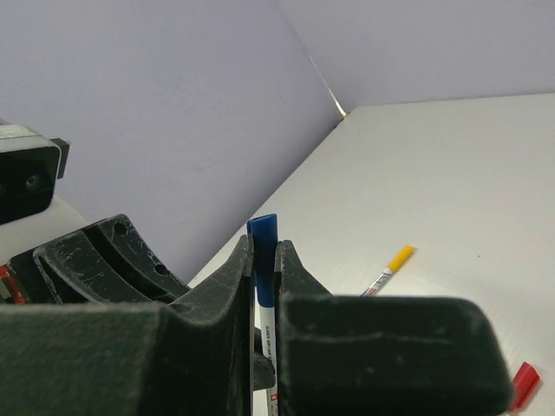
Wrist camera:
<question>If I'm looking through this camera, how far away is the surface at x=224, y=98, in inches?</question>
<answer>28.7 in.</answer>
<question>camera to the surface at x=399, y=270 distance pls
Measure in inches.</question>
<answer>17.4 in.</answer>
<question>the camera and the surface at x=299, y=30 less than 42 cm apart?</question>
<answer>No.</answer>
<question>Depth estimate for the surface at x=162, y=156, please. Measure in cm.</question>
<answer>68.1 cm.</answer>
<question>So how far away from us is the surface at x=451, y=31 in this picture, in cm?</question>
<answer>54.6 cm.</answer>
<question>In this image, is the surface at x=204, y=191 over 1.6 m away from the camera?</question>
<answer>No.</answer>
